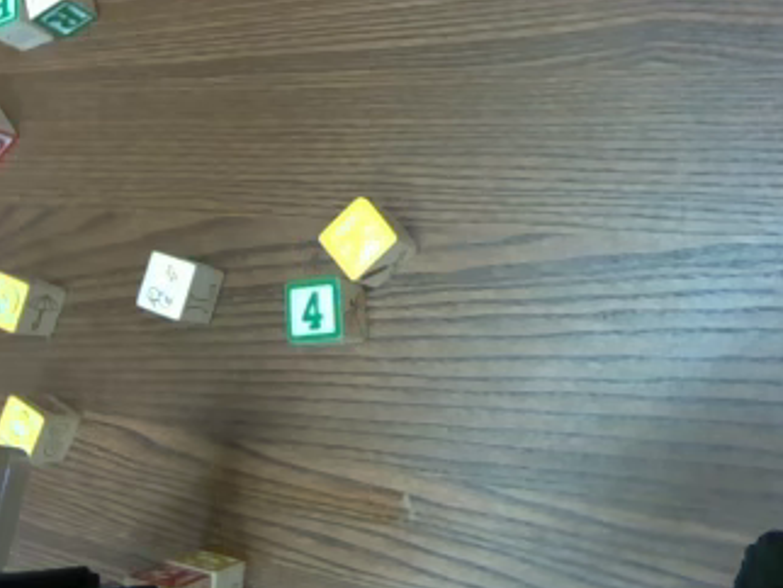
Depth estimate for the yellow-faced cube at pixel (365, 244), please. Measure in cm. 36.9 cm
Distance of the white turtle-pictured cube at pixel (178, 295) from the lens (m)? 0.410 m
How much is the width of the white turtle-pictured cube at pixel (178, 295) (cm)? 3.9 cm
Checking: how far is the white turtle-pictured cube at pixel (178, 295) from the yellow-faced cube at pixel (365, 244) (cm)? 10.8 cm
